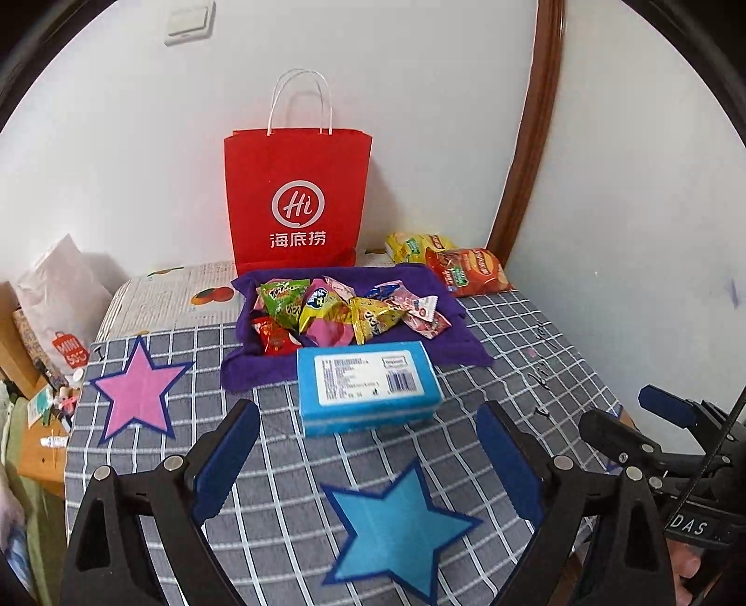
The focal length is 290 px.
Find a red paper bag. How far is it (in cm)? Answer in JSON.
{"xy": [293, 183], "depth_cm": 39.5}
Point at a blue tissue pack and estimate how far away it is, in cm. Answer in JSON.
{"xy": [350, 388], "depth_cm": 30.0}
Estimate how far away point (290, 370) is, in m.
0.355
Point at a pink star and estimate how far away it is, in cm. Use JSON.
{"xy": [135, 392], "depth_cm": 29.4}
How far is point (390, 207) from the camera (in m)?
0.620
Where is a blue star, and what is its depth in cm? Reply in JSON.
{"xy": [397, 531], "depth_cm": 23.4}
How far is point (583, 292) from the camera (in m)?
0.561
